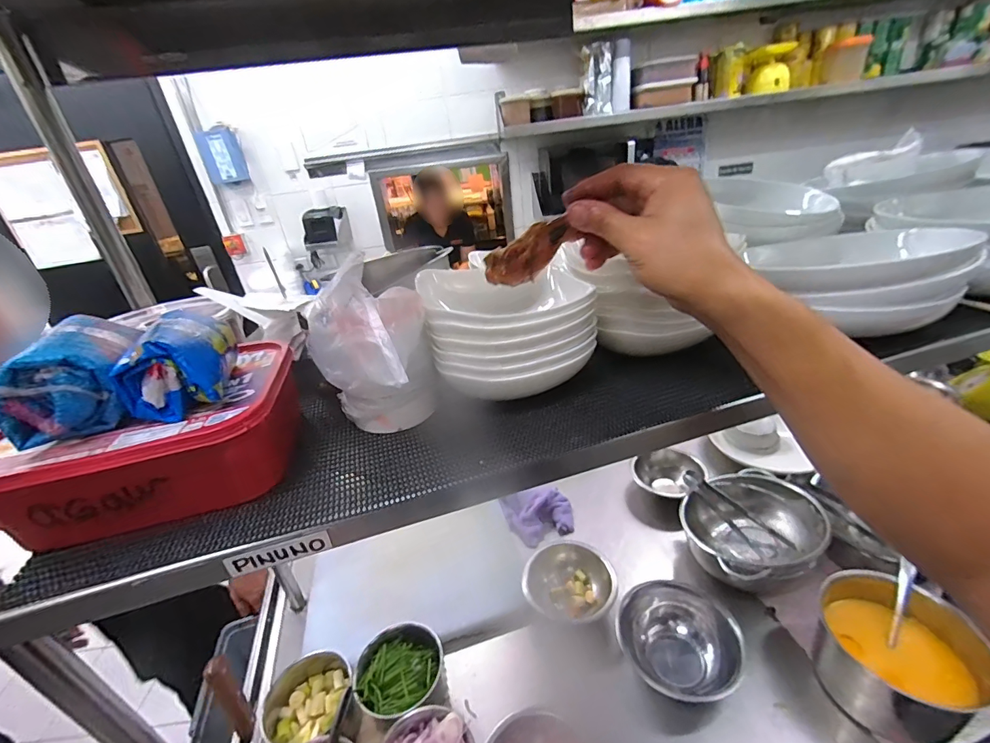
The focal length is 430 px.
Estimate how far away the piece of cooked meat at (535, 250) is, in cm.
34.8
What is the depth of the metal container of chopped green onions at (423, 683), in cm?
62.9
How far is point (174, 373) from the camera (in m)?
0.29
